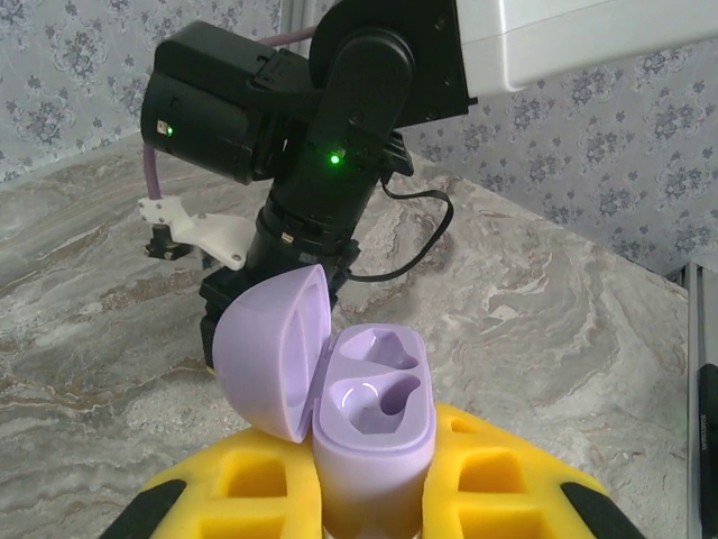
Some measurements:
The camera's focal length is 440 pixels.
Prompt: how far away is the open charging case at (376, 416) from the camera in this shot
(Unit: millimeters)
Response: 75 mm

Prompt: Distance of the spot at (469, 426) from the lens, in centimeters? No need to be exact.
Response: 8 cm

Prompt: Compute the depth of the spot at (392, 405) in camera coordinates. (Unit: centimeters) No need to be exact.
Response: 8 cm

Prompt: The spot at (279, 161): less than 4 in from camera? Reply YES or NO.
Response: NO

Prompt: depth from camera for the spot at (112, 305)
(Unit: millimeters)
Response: 385 mm

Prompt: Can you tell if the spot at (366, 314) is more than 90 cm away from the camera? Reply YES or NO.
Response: NO

